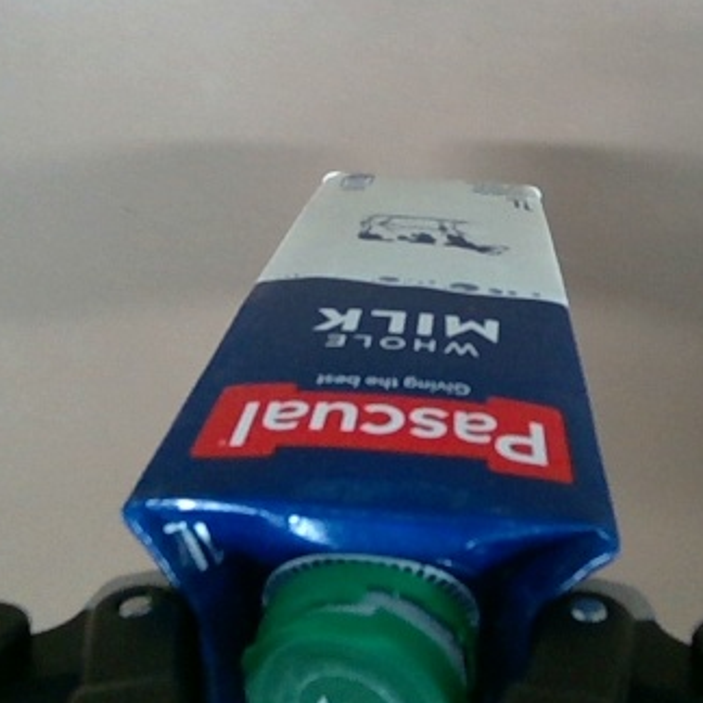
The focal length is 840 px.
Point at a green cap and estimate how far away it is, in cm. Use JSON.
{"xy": [356, 662], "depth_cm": 11.1}
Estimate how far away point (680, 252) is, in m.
0.457
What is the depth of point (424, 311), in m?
0.188
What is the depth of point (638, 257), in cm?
45.8
